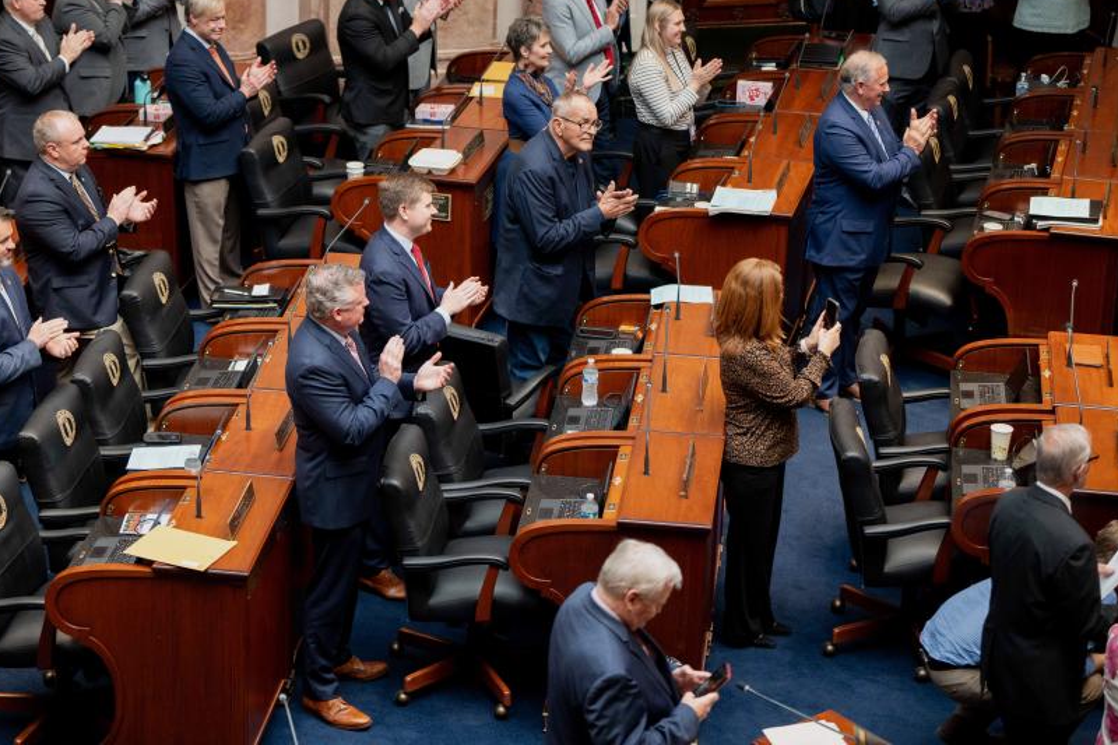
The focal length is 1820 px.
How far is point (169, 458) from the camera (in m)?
6.613
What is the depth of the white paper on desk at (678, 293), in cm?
800.8
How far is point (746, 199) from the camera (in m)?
8.828
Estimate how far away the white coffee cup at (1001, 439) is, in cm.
672.3
